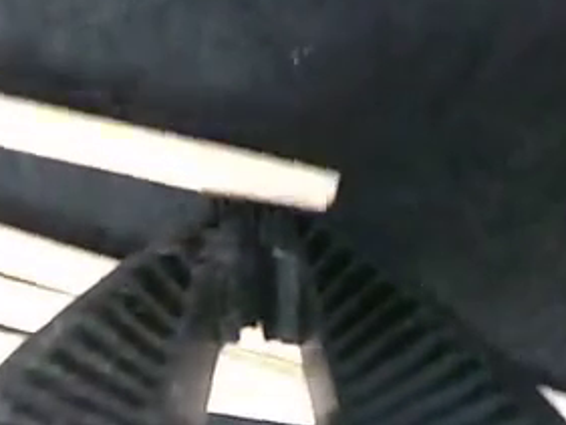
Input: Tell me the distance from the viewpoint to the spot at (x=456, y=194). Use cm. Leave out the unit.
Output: 12
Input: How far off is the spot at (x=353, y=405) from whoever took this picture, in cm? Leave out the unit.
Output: 10
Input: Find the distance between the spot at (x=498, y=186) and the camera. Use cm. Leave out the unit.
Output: 12
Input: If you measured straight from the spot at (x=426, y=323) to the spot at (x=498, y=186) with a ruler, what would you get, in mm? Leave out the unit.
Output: 23
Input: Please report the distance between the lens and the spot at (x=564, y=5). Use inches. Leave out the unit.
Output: 4
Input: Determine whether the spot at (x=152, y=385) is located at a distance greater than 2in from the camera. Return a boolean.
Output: True
